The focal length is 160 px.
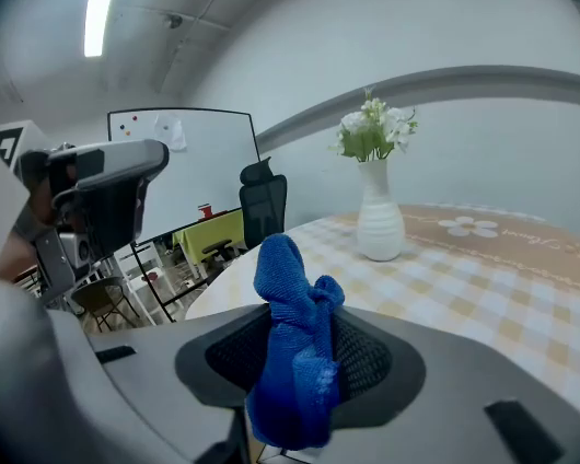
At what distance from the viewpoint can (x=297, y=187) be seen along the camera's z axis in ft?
5.242

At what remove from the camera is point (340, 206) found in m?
1.354

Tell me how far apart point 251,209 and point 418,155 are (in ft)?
4.245

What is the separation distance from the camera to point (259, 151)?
173.8 centimetres

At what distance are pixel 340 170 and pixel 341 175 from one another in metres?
0.046

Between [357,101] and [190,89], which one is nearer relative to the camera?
[357,101]

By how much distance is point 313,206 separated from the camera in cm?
154.5

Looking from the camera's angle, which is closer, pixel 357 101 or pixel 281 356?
pixel 281 356

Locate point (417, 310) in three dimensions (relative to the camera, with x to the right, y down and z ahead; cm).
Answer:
(16.4, 10.5, 16.8)

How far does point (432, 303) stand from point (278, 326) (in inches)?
8.55

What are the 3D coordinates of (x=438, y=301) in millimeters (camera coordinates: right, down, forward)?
(198, 97, 164)

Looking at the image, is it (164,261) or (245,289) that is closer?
(245,289)

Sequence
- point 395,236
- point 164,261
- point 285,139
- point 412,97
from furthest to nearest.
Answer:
point 164,261 → point 285,139 → point 412,97 → point 395,236

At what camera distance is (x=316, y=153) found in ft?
4.347

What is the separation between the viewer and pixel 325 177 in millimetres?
1356

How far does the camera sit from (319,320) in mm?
84

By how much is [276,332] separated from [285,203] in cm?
103.8

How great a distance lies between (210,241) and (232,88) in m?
1.732

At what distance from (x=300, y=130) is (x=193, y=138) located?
89.9 centimetres

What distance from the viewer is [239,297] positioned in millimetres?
309

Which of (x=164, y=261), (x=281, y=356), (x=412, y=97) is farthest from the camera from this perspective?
(x=164, y=261)

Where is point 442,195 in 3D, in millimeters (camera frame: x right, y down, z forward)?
(1002, -237, 811)

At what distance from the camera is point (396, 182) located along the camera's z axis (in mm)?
993
